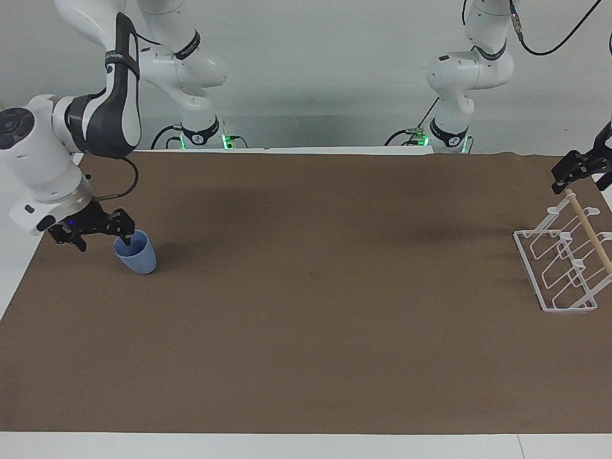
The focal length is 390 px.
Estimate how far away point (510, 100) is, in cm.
185.1
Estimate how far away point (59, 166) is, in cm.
61.8
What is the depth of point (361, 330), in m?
0.909
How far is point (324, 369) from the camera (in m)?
0.858
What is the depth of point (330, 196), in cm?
113.9
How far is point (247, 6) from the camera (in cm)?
147.1
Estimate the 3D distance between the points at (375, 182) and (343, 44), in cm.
75.1
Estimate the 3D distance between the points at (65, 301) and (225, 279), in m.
0.376
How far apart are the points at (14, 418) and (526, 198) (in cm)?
135.1
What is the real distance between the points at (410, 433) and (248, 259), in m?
0.542
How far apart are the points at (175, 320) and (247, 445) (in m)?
0.323
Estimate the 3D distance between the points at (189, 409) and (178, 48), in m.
0.878
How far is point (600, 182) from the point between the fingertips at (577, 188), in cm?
4.6
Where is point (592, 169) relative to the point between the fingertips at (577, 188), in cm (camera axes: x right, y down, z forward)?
-2.3, -2.4, -7.6
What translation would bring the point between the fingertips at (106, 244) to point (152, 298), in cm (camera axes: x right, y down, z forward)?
6.2, 13.3, 9.2
